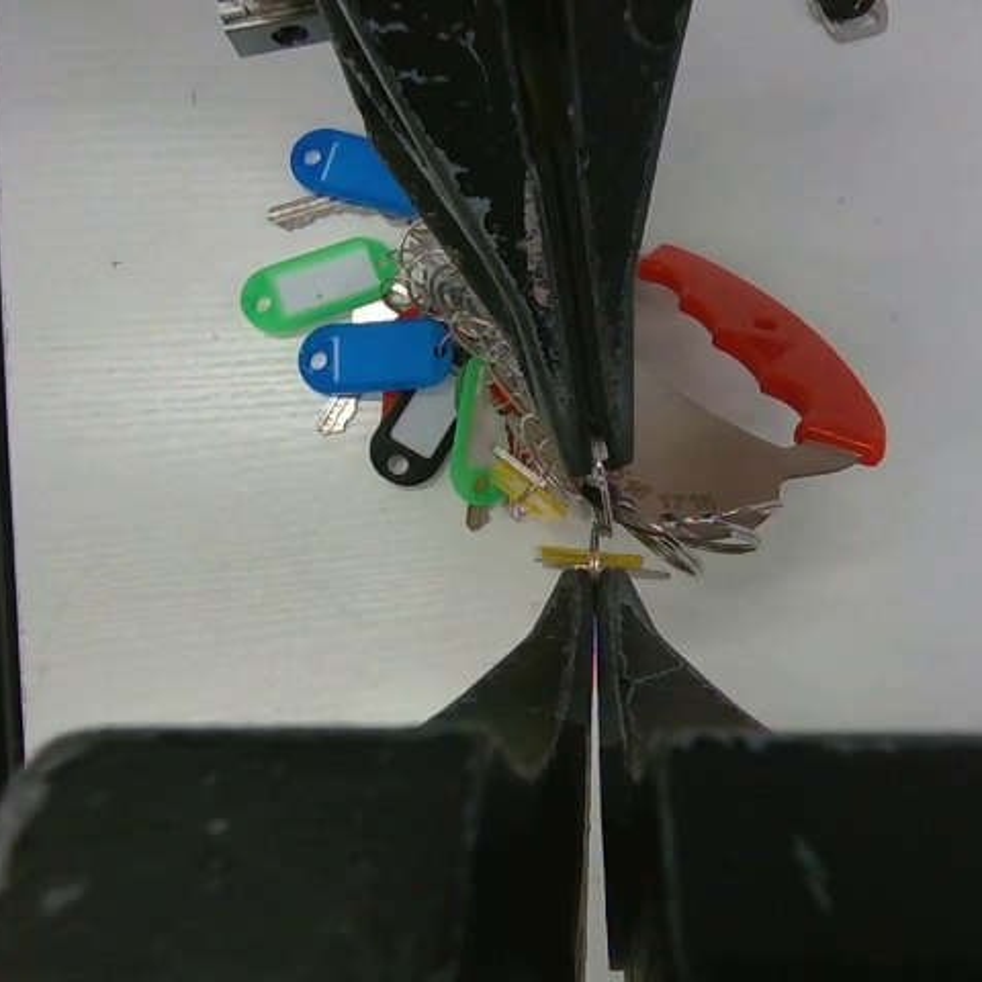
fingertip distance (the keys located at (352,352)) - 129 mm
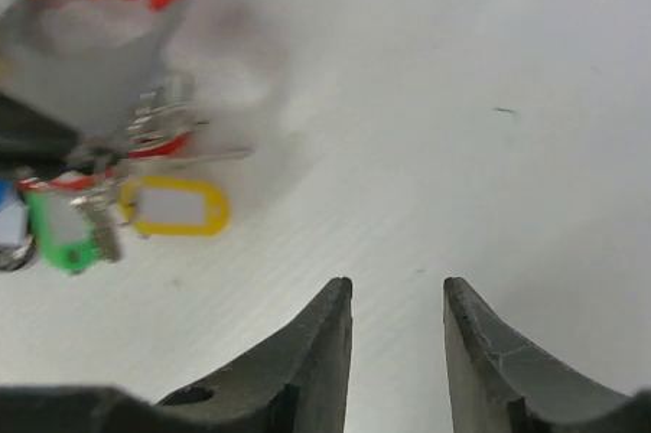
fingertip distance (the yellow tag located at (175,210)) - 115 mm
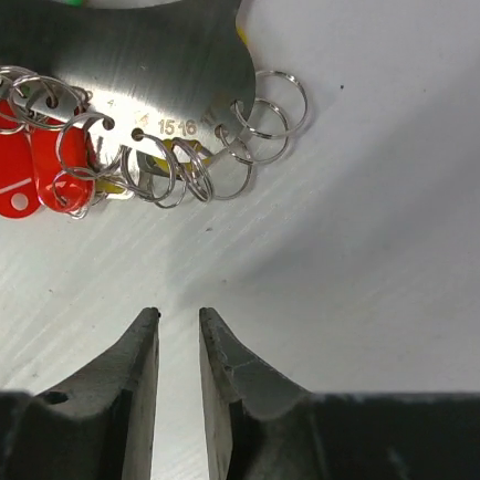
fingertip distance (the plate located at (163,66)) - 81 mm
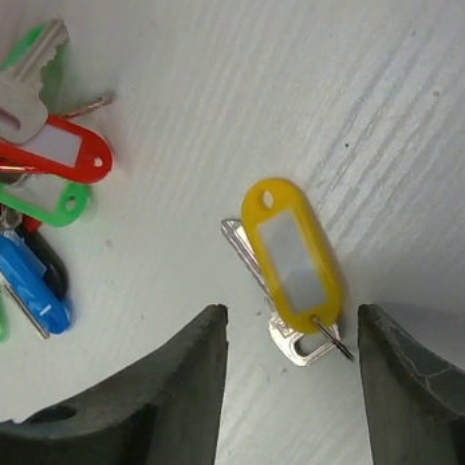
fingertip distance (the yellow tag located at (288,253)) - 20 mm
